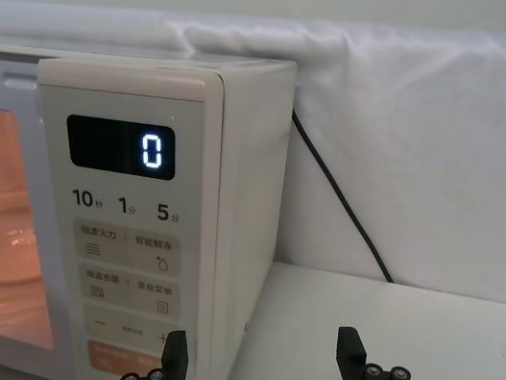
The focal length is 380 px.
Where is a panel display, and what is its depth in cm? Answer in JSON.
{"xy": [115, 145], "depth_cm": 16.9}
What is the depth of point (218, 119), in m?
0.164
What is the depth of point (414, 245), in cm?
46.5
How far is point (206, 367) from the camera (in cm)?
21.8
